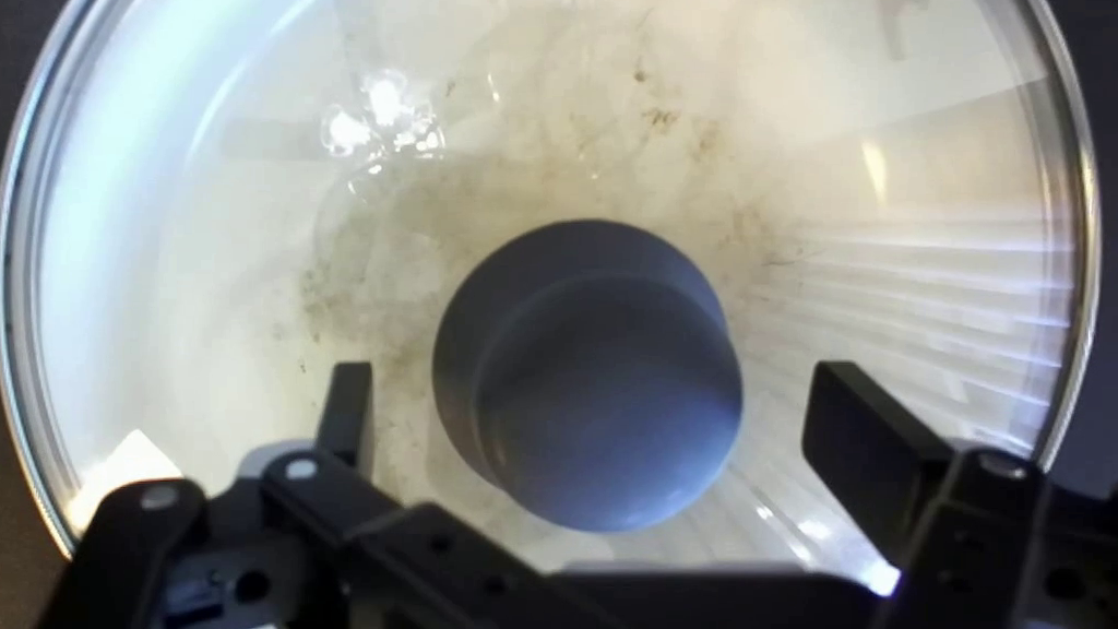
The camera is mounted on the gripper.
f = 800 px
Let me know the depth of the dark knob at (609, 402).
The depth is 0.152 m.
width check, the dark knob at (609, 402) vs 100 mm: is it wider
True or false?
false
